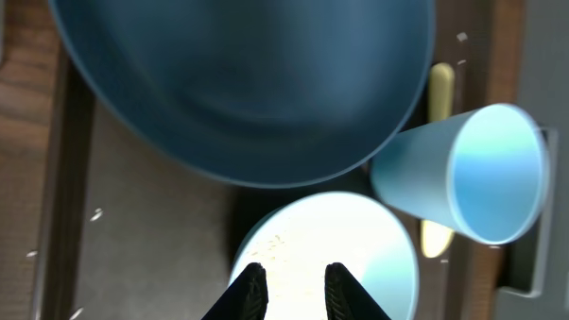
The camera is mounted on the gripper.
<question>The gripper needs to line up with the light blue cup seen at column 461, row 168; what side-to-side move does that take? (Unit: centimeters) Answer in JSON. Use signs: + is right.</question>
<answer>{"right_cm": 11.4}</answer>
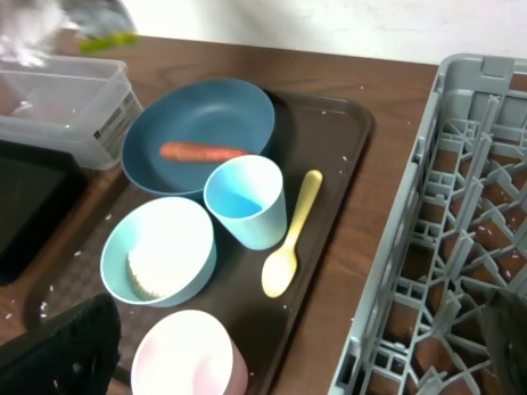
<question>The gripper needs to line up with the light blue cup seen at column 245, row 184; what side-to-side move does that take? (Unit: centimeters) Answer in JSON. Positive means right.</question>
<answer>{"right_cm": -5.3}</answer>
